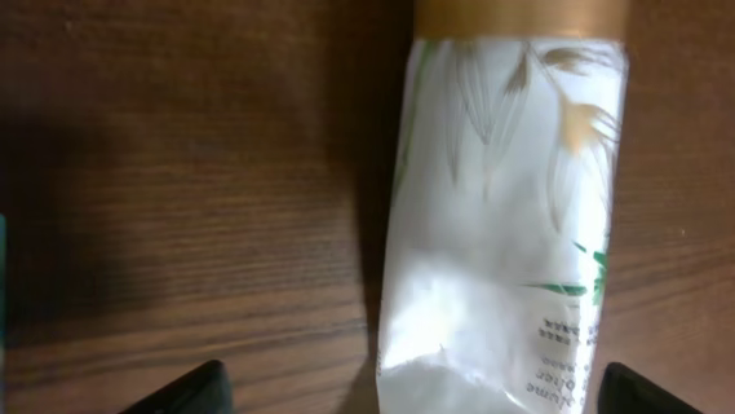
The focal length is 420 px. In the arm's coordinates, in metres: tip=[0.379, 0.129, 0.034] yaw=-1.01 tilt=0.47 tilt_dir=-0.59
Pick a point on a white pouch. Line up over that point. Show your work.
White pouch: at (503, 259)
Where the gripper would land: (355, 314)
Error right in the image ≈ 0.027 m
Error up in the image ≈ 0.026 m
Image right, in the arm's axes = (cos(yaw), sin(yaw)) = (cos(-1.01), sin(-1.01)) = (0.532, -0.847)
Image up, in the arm's axes = (-sin(yaw), cos(yaw)) = (0.847, 0.532)
Move = error right × image right + error up × image up = 0.027 × (0.532, -0.847) + 0.026 × (0.847, 0.532) = (0.036, -0.009) m
New position = tip + move = (0.379, 0.129) + (0.036, -0.009) = (0.415, 0.120) m
Length of the move = √(0.036² + (-0.009)²) = 0.037 m
Lined up to begin with (within 0.02 m)? 0.037 ≥ 0.02, so no
